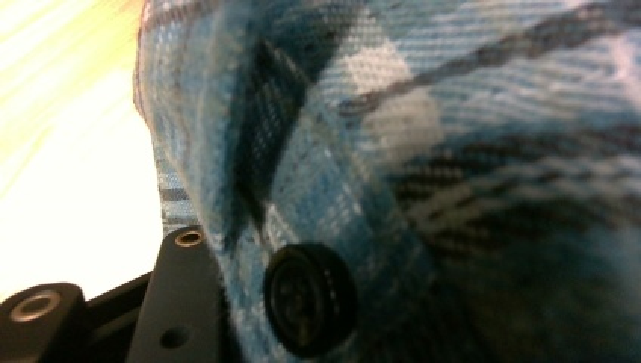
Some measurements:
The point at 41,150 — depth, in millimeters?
152
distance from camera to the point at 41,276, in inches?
5.5
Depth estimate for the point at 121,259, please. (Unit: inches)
5.6
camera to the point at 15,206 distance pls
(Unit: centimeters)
14.7
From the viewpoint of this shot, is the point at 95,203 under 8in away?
Yes.
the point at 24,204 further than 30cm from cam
No.
